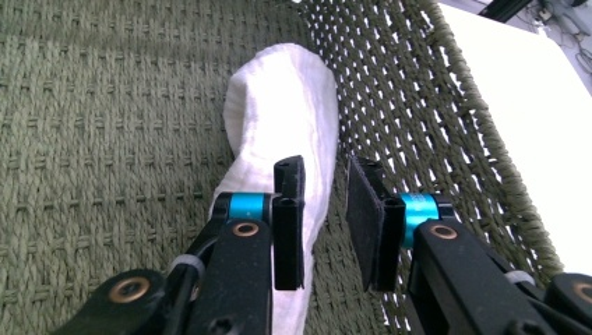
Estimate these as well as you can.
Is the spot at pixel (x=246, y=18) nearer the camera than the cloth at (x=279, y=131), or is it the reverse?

The cloth at (x=279, y=131), by the look of it.

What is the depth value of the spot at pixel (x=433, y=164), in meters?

0.161m.

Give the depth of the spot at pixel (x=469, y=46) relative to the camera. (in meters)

The depth is 0.434m.

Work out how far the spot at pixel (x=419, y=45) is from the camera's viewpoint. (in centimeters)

Roughly 16.8cm from the viewpoint.

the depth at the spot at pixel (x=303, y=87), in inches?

7.8in, roughly.

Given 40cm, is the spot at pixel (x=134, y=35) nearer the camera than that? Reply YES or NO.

YES

